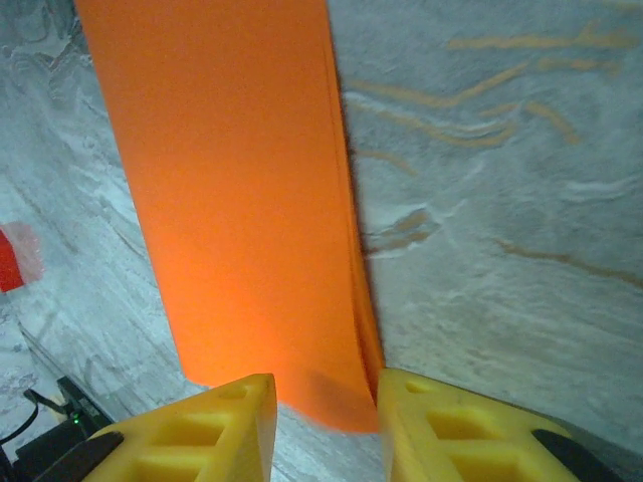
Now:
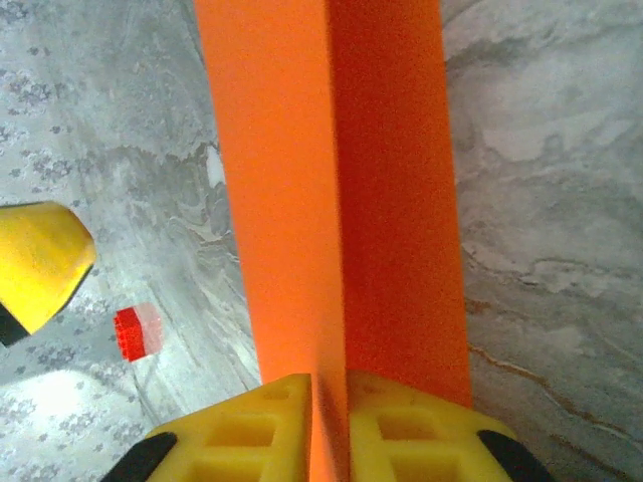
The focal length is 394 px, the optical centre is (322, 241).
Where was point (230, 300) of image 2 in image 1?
[93, 129]
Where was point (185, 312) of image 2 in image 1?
[51, 188]
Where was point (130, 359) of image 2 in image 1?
[4, 290]
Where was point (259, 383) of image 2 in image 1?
[138, 225]
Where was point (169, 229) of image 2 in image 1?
[13, 75]
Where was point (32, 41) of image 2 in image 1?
out of view
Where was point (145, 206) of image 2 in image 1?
out of view
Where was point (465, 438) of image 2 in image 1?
on the gripper
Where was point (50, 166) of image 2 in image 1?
out of view
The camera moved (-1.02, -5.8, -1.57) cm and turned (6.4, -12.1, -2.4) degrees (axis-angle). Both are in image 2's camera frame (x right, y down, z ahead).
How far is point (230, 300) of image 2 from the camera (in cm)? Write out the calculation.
In image 1: (93, 129)
Lens distortion: small
Corrected for the turn = (93, 129) rotated by (-6.4, 12.1, 2.4) degrees = (201, 176)
Parallax in y = 176 - 300 = -124 px
Pixels from centre = 176 - 241 = -65 px
Depth = (focal length * move down - pixels from centre * move ahead) / parallax = (394 * (-5.8) - (-65) * (-1.57)) / (-124) = (-2285.2 - 102.05) / (-124) = -2387.25 / (-124) = 19.3 cm
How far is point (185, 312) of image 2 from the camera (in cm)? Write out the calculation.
In image 1: (51, 188)
Lens distortion: small
Corrected for the turn = (51, 188) rotated by (-6.4, 12.1, 2.4) degrees = (162, 227)
Parallax in y = 227 - 312 = -85 px
Pixels from centre = 227 - 241 = -14 px
Depth = (focal length * move down - pixels from centre * move ahead) / parallax = (394 * (-5.8) - (-14) * (-1.57)) / (-85) = (-2285.2 - 21.98) / (-85) = -2307.18 / (-85) = 27.1 cm
